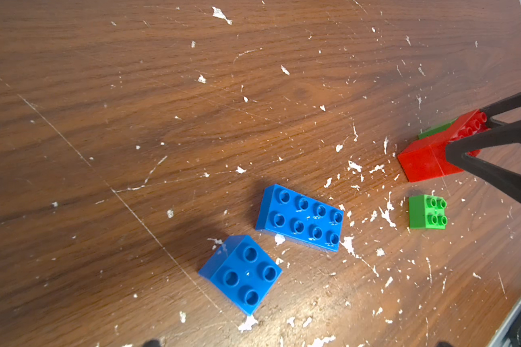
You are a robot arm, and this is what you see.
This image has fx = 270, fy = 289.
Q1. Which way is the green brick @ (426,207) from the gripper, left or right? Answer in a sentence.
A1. Relative to my fingers, the green brick @ (426,207) is on my right.

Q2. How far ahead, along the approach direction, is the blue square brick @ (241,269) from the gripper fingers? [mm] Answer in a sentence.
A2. Projected onto the approach axis, the distance from the fingertips to the blue square brick @ (241,269) comes to 54 mm.

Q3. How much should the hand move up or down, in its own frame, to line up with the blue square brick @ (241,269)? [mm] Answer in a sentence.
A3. In gripper coordinates, the vertical correction needed to align with the blue square brick @ (241,269) is 22 mm down.

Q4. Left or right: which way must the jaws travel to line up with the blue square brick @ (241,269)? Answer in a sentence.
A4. The blue square brick @ (241,269) lies to the gripper's left.

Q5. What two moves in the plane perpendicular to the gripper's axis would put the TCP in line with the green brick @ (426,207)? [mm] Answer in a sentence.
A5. In the gripper's frame, pointing the fingers straight at the green brick @ (426,207) calls for a shift of 135 mm right and 56 mm down.

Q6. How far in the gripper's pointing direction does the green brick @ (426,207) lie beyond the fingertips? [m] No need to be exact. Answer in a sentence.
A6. The gripper's remaining advance to be level with the green brick @ (426,207) is 0.17 m.

